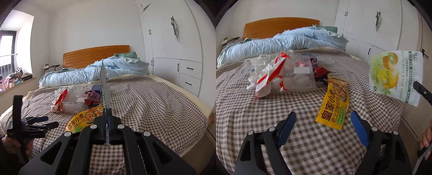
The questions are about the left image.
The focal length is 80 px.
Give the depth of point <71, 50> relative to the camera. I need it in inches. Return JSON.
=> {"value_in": 74.5}
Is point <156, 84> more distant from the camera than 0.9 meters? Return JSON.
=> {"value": false}
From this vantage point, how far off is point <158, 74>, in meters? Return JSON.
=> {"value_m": 1.483}
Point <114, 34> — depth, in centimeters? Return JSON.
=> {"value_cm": 180.4}
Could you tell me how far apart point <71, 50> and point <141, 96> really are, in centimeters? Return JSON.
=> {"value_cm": 210.8}
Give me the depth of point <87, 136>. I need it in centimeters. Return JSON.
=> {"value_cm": 6.1}
